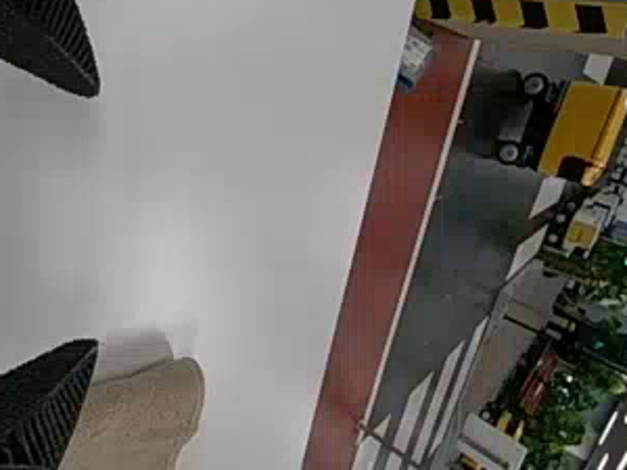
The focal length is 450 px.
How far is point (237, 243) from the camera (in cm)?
36.7
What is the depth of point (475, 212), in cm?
389.4
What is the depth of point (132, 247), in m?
0.291
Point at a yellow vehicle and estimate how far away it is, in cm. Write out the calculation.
Position in the image: (561, 132)
Endpoints: (550, 173), (575, 82)
Apparent size = √((575 - 550)² + (173 - 82)²) = 94 px
True size ≈ 68.7 cm
Distance = focal length × true size / apparent size = 450 × 68.7 / 94 = 328.9 cm
